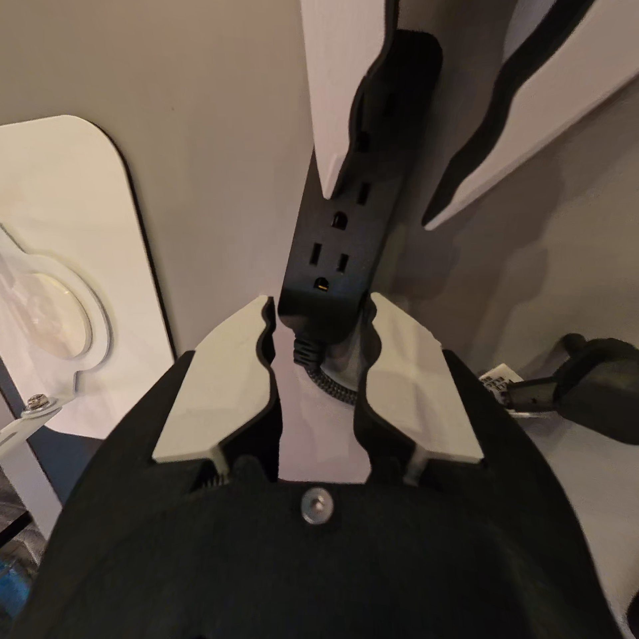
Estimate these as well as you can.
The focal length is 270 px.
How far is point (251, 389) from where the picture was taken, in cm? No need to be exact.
8cm
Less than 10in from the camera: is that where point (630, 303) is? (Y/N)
Y
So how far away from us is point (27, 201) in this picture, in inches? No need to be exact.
7in
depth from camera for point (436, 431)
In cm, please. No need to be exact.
7cm
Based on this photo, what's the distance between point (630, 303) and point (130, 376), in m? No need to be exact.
0.30m
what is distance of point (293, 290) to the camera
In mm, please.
126mm
